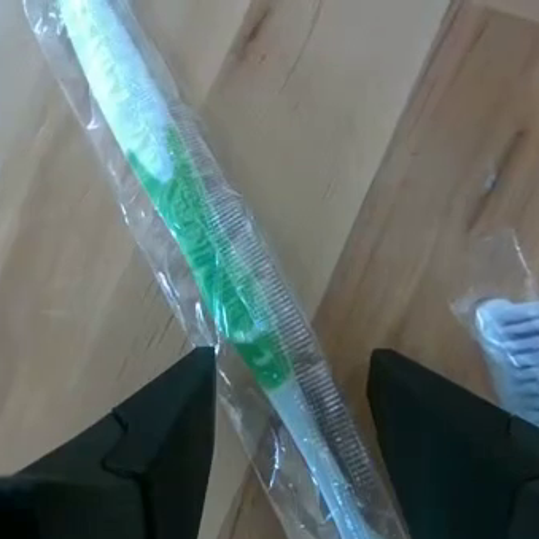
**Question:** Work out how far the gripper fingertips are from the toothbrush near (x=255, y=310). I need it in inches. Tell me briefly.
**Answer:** Straight-line range from the fingertips to the toothbrush near (x=255, y=310): 0.8 in.

